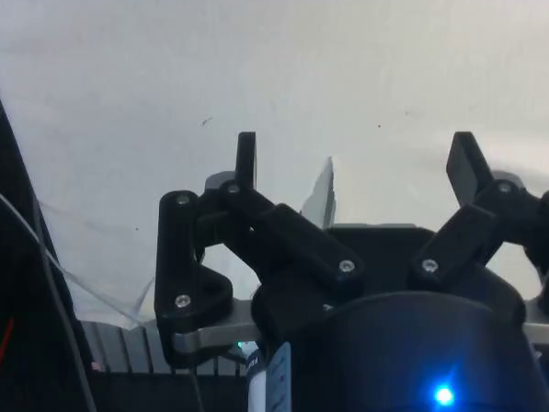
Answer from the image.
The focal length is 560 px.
Question: At what distance from the camera does the point at x=429, y=80 appear? Use cm.
Answer: around 59.7cm

Question: Measure the straight-line distance from the point at x=471, y=63 to the point at x=486, y=26. Use cm.
Answer: around 4.1cm

Question: How far away does the point at x=120, y=204 sit from the point where this was shot? Use cm.
Answer: around 74.4cm

Question: How far from the camera would you say the point at x=214, y=263 is? Use cm.
Answer: around 81.6cm

